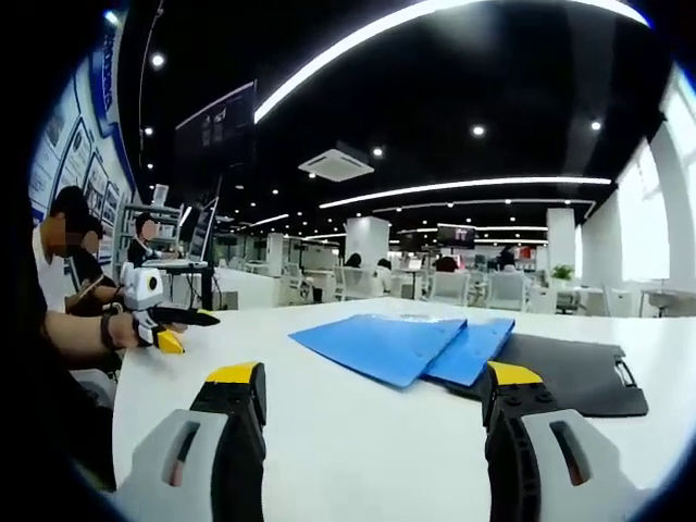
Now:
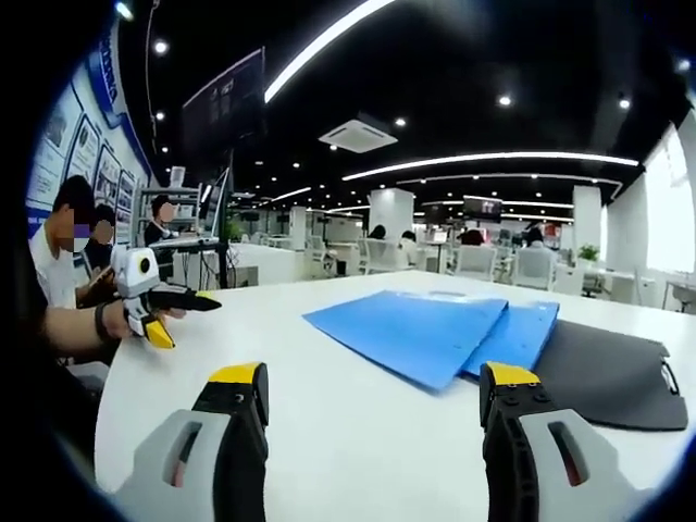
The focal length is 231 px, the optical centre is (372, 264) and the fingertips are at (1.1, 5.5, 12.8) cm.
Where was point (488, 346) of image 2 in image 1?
[447, 355]
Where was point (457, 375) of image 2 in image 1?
[421, 379]
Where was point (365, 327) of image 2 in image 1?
[347, 344]
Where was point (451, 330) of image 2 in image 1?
[415, 343]
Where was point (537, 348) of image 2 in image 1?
[488, 356]
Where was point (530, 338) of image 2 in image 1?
[483, 349]
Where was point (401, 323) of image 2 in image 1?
[376, 340]
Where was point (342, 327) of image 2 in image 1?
[325, 344]
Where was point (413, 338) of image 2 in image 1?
[385, 351]
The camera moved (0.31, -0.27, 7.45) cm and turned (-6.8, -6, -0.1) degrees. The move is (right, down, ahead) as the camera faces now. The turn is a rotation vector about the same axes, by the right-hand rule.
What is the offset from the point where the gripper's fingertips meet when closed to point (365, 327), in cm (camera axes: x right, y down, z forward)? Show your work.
Match in image 1: (347, 344)
Lens distortion: too large to triangulate
Depth: about 37.3 cm
Right of the camera: about -1.2 cm
Down from the camera: about 10.5 cm
Offset = (right, down, depth) - fingertips = (-1.2, 10.5, 37.3) - (1.1, 5.5, 12.8) = (-2.3, 5.0, 24.5) cm
Would the fingertips close on that exact spot? no
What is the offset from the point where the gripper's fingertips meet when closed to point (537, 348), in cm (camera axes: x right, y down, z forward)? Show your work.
Match in image 1: (488, 356)
Lens distortion: too large to triangulate
Depth: about 23.7 cm
Right of the camera: about 22.1 cm
Down from the camera: about 11.3 cm
Offset = (right, down, depth) - fingertips = (22.1, 11.3, 23.7) - (1.1, 5.5, 12.8) = (21.0, 5.8, 10.9) cm
Would the fingertips close on that exact spot? no
